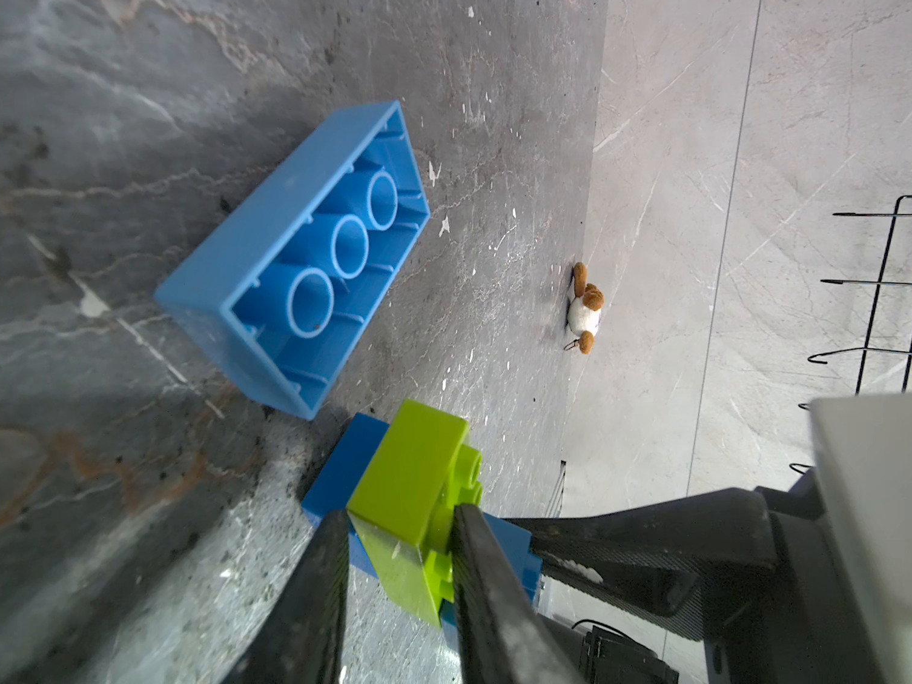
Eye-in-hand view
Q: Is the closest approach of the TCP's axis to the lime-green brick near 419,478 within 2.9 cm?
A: yes
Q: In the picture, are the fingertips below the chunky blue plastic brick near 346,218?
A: yes
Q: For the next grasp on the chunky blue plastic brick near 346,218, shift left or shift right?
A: left
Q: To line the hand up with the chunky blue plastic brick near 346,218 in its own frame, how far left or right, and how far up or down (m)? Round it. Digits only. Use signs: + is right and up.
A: [-0.01, 0.07]
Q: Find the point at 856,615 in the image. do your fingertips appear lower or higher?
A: higher
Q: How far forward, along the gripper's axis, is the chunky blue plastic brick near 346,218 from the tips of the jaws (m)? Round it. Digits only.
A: 0.02
